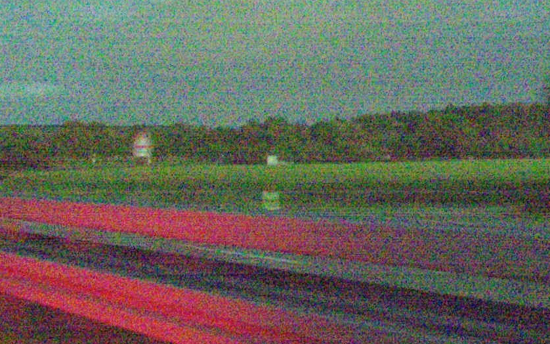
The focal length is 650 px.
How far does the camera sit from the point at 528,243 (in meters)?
14.9

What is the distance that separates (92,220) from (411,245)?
38.8 ft

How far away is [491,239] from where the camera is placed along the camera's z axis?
15.6 metres

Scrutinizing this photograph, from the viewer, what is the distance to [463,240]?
16.0m

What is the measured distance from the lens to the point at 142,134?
86.8 ft

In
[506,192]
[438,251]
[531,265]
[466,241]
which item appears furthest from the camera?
[506,192]

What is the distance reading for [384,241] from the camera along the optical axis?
54.6 ft

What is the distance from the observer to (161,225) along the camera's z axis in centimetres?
2134

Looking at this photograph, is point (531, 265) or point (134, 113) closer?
point (531, 265)

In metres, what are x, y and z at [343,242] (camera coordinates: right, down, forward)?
(1.75, 1.72, 16.47)

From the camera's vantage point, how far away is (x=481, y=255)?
45.5ft

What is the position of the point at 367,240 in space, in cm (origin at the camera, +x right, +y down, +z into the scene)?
(252, 178, 1753)

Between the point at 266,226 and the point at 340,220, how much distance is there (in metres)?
2.64

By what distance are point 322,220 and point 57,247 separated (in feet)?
28.1

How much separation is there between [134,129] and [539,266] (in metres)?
18.0

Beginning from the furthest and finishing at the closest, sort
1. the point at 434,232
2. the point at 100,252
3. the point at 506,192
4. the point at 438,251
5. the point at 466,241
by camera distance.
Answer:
the point at 506,192
the point at 434,232
the point at 466,241
the point at 438,251
the point at 100,252

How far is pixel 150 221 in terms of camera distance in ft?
77.0

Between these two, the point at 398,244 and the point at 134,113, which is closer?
the point at 398,244

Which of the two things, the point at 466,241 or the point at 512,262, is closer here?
the point at 512,262

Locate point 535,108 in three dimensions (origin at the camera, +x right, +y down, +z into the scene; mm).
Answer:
(8475, -2004, 20720)

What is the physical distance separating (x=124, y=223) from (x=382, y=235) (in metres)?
9.04

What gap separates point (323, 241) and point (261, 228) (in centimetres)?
436

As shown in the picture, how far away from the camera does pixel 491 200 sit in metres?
27.1
